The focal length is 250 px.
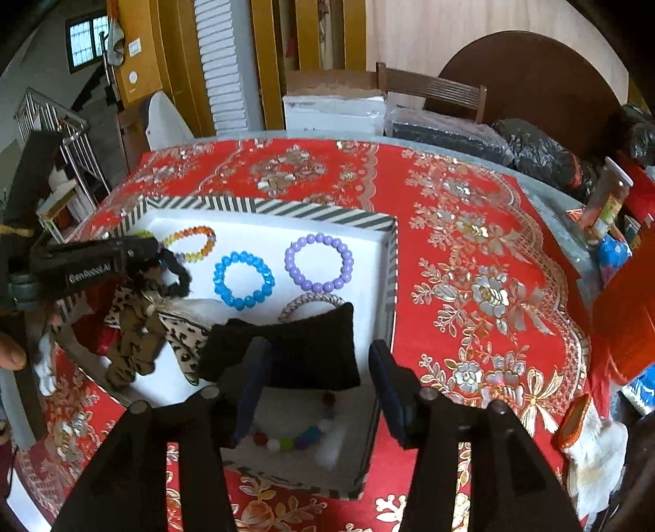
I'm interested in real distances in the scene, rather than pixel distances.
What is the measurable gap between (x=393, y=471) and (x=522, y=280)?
0.240 meters

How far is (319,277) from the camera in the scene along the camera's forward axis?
0.737ft

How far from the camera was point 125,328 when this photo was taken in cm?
16.6

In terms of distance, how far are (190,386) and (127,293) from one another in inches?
4.50

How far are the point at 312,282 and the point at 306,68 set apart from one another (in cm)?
94.2

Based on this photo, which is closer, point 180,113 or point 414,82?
point 414,82

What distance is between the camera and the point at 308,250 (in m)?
0.246

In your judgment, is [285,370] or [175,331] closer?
[285,370]

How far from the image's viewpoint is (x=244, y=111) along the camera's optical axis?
0.902 meters

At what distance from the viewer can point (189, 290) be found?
22.1 centimetres

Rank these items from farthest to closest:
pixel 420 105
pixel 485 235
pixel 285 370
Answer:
1. pixel 420 105
2. pixel 485 235
3. pixel 285 370

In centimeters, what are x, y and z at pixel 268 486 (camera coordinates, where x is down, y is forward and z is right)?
(13.6, 12.1, -3.1)

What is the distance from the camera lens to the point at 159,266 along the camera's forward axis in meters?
0.217

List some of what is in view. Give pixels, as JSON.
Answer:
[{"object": "grey braided bracelet", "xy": [312, 303]}, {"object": "multicoloured bead bracelet", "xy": [297, 441]}]

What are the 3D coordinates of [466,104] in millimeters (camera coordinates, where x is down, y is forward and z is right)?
(-595, 578, 512)

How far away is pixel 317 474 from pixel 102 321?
0.232 metres

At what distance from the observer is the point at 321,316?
15.4 centimetres

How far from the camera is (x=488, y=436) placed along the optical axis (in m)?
0.051
